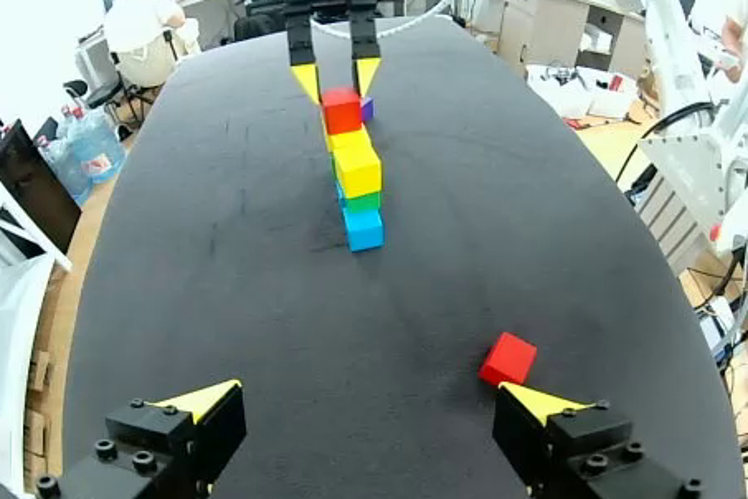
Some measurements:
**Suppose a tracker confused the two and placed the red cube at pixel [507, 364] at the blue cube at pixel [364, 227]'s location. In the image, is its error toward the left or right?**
left

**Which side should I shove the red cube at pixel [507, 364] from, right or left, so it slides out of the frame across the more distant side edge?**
right

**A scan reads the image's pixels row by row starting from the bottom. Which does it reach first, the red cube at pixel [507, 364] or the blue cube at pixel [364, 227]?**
the red cube

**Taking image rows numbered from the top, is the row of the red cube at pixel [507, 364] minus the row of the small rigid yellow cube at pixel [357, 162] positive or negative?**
positive

